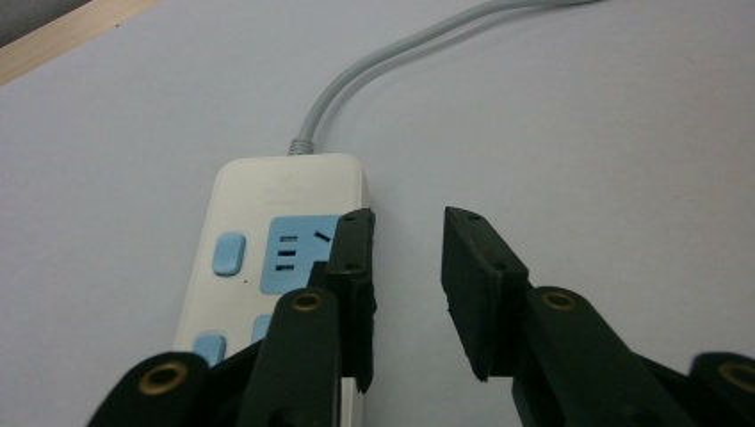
Turning the picture 90 degrees anticlockwise into portrait, which half would hold the blue switch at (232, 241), the bottom or top?
(A) top (B) bottom
(B) bottom

Nudging the blue switch so it sits further from the image's vertical centre line means moving it which way, left or right?
(A) right (B) left
(B) left

